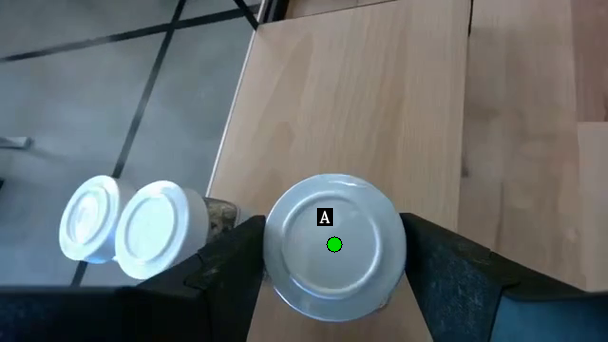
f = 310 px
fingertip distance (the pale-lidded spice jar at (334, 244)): 17 millimetres
